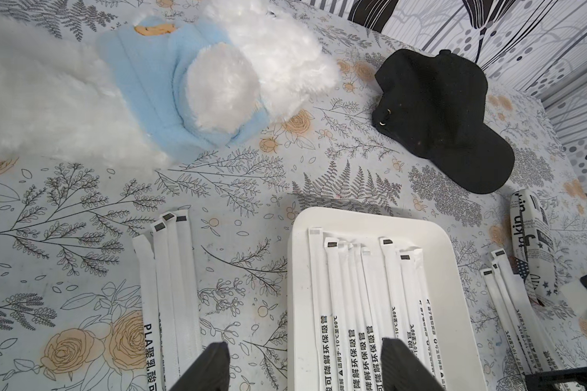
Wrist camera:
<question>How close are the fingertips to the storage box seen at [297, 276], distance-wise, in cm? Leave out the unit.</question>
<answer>15.7</answer>
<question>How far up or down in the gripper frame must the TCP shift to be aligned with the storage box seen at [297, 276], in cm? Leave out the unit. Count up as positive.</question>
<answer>-8.4</answer>
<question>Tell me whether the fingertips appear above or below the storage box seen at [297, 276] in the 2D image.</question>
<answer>below</answer>
